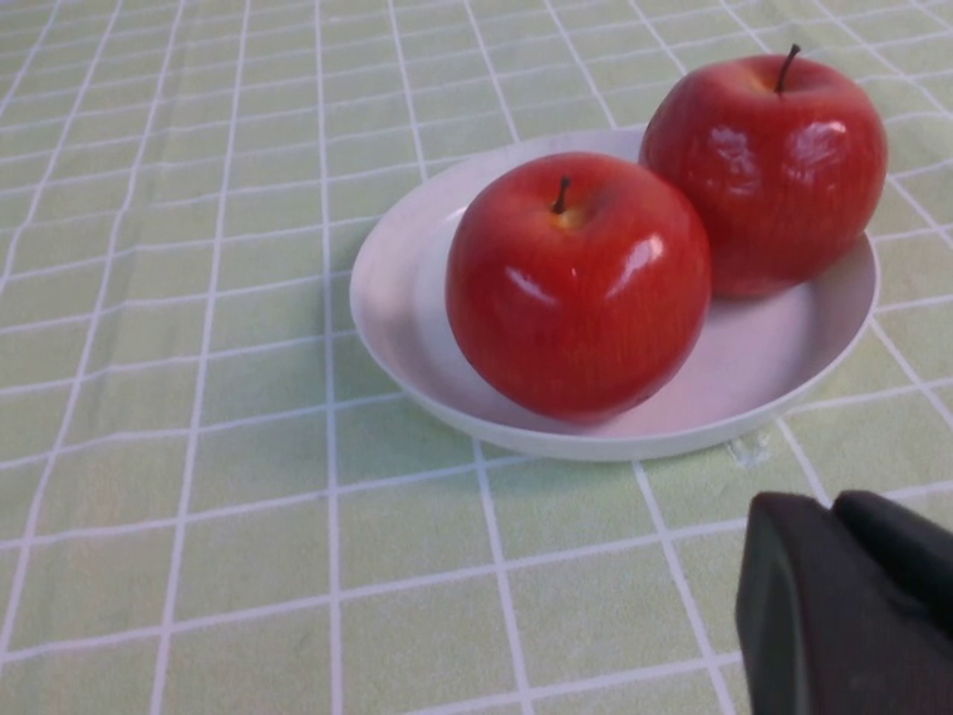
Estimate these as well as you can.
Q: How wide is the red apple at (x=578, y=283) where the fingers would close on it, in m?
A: Roughly 0.078 metres
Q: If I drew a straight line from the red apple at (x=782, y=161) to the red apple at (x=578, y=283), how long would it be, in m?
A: Roughly 0.087 metres
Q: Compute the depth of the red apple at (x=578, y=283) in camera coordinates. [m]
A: Roughly 0.244 metres
